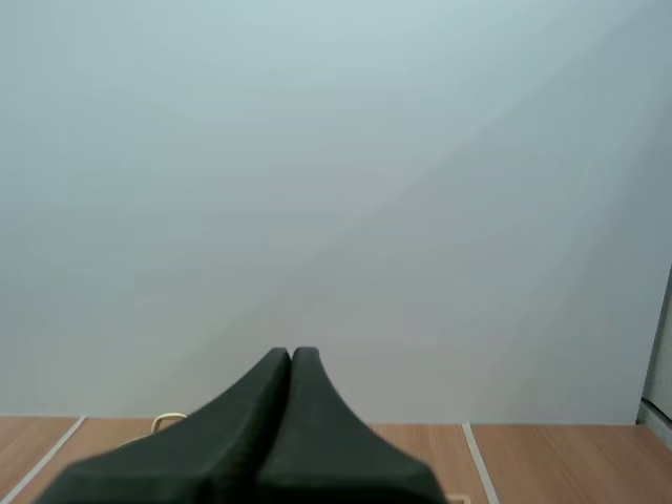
Prompt: What's the 3D distance point (x=128, y=277) to point (x=599, y=398)?
Response: 71cm.

Prompt: How far would I have to move to get from point (x=239, y=59) to point (x=253, y=286) in a straight line?
Response: 29cm.

Prompt: what is distance of point (x=599, y=398) to the camera
Response: 60cm.

Prompt: Estimate the distance that separates point (x=289, y=242) and point (x=258, y=319).
Response: 13cm.

Prompt: distance camera point (x=258, y=319)
Response: 59cm.

Prompt: From this vantage point, how far off is point (x=166, y=217)?
Response: 54cm.

